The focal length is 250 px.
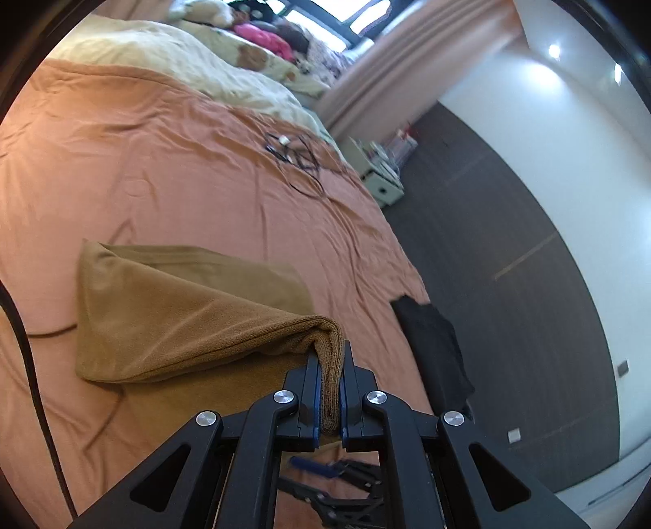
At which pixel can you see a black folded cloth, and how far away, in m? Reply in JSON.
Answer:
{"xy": [435, 350], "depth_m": 0.604}

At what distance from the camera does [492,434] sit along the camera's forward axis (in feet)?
3.672

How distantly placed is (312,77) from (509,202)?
1.409m

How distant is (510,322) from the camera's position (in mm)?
1153

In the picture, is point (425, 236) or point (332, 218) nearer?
point (332, 218)

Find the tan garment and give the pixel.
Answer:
[191,313]

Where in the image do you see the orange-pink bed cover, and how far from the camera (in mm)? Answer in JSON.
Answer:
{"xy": [171, 171], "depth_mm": 382}

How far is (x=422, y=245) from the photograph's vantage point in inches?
60.79

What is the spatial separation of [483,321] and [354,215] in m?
1.083

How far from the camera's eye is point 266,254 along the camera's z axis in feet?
1.444

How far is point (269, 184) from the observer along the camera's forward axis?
566 mm

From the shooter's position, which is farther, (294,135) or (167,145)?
(294,135)

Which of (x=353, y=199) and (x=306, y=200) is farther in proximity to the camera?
(x=353, y=199)

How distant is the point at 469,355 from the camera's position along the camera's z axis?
1306 mm

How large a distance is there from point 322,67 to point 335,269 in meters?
1.437

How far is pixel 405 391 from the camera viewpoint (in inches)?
18.84

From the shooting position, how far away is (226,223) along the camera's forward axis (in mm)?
415

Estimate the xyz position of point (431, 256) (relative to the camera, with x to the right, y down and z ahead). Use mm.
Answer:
(669, -161, 1506)

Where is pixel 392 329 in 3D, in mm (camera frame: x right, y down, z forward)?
(152, 112, 564)

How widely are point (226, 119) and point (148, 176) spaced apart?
0.362 meters
